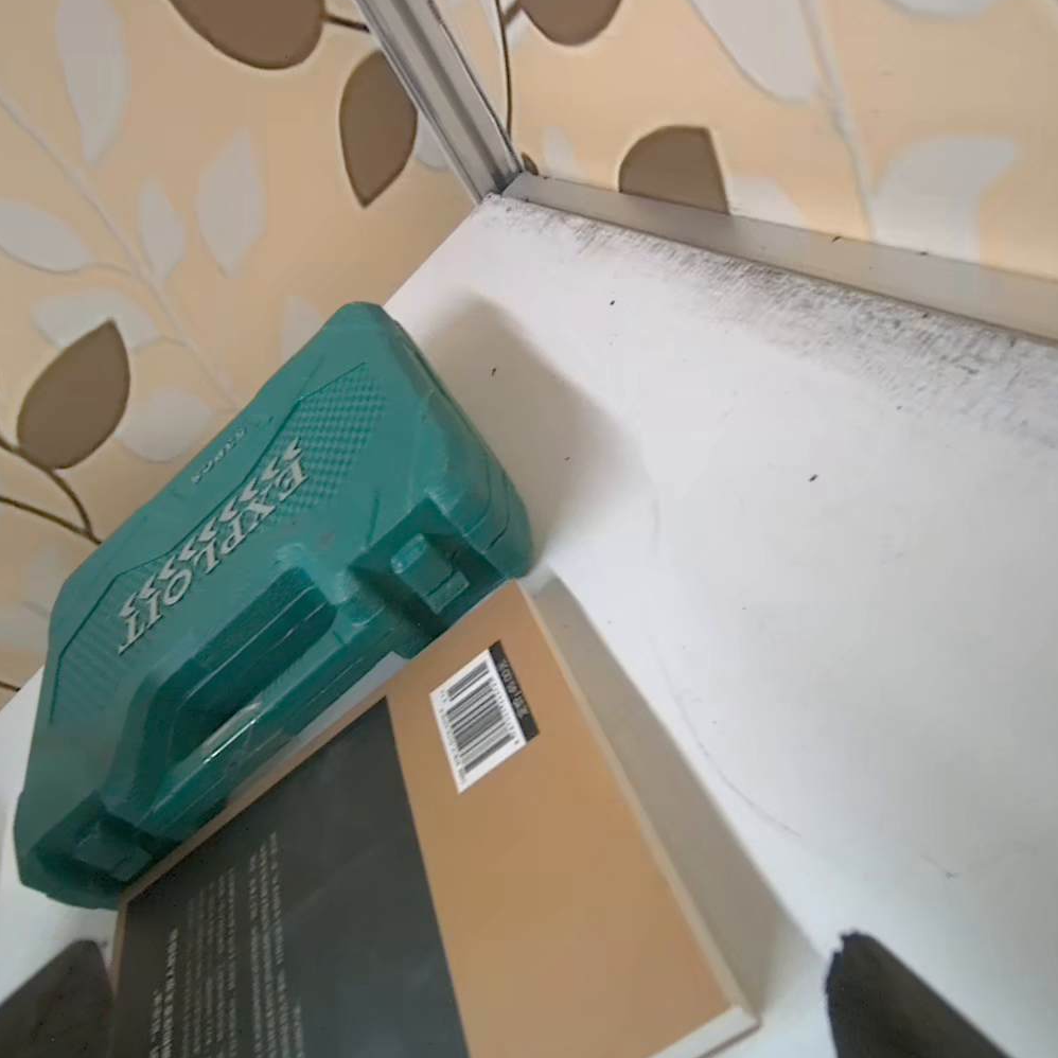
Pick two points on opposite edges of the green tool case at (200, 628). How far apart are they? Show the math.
Real size ≈ 24.4 cm
Endpoints: (27, 770), (462, 415)
Size in pixels = sqrt((462 - 27)^2 + (770 - 415)^2) = 561 px
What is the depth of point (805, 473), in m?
0.231
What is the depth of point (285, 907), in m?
0.242
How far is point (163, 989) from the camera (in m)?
0.255
